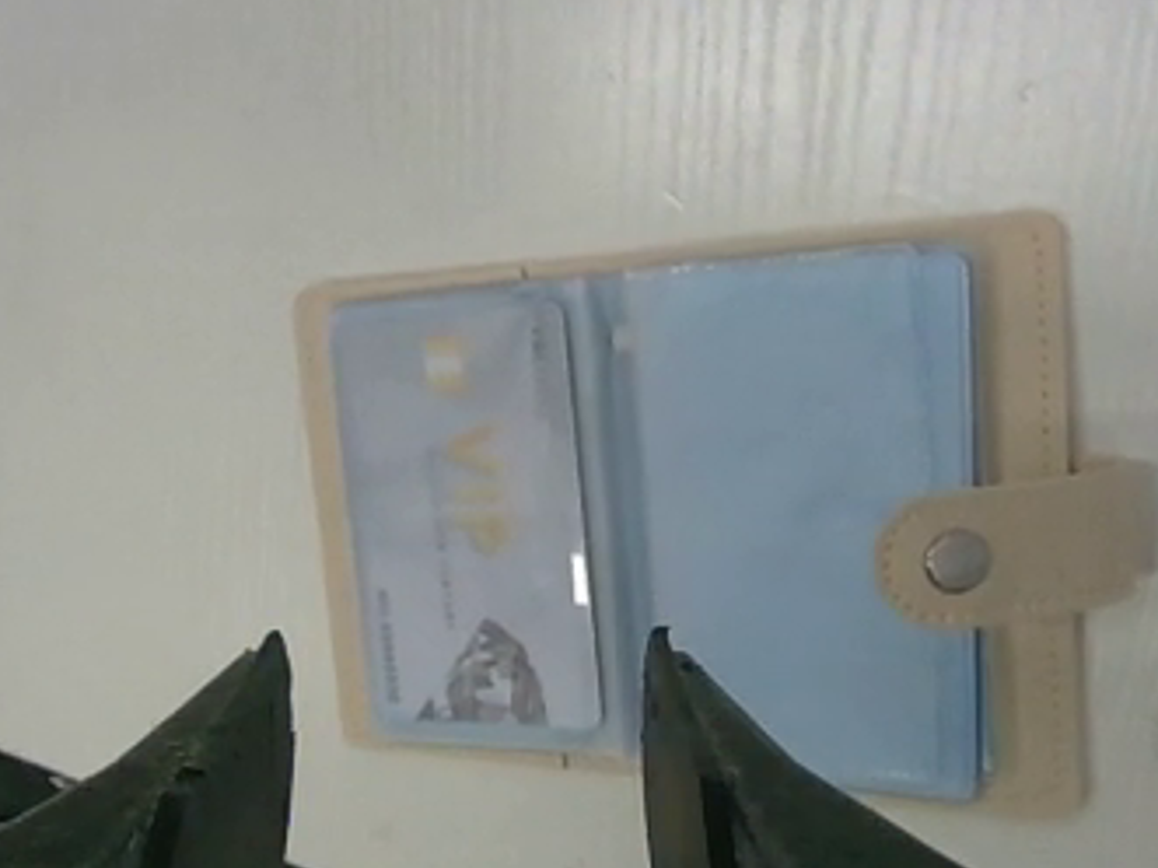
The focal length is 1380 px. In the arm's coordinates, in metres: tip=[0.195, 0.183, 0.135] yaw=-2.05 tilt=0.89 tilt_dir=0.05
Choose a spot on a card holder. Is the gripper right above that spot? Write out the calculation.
Card holder: at (785, 446)
Where the gripper would land: (824, 535)
Gap right in the image ≈ -0.007 m
Gap up in the image ≈ 0.016 m
Image right, in the arm's axes = (cos(yaw), sin(yaw)) = (cos(-2.05), sin(-2.05)) = (-0.461, -0.887)
Image up, in the arm's axes = (-sin(yaw), cos(yaw)) = (0.887, -0.461)
Move = gap right × image right + gap up × image up = -0.007 × (-0.461, -0.887) + 0.016 × (0.887, -0.461) = (0.017, -0.001) m
New position = tip + move = (0.195, 0.183) + (0.017, -0.001) = (0.212, 0.182) m
Length of the move = √(0.017² + (-0.001)²) = 0.017 m
Lined up (within 0.02 m)? 0.017 < 0.02, so yes
